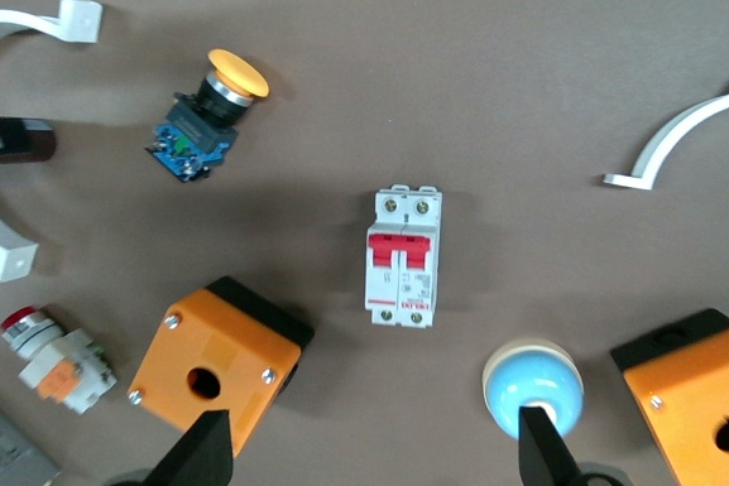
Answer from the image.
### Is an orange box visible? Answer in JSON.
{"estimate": true}

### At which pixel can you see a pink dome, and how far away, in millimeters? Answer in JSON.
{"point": null, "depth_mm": null}

